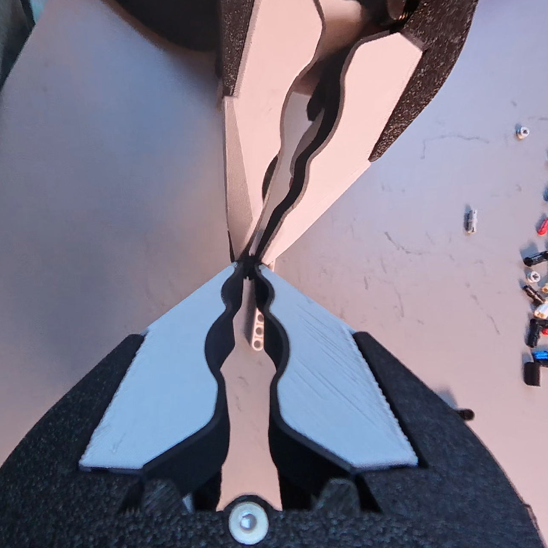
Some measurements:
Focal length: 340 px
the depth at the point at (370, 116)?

Approximately 14.2 centimetres.

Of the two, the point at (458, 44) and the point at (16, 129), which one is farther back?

Farther: the point at (16, 129)

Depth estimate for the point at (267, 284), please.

Around 12.1 centimetres.

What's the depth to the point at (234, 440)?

Roughly 19.4 centimetres from the viewpoint.

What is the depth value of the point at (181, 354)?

That's 8.5 centimetres.

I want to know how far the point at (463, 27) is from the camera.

About 14.0 centimetres from the camera.

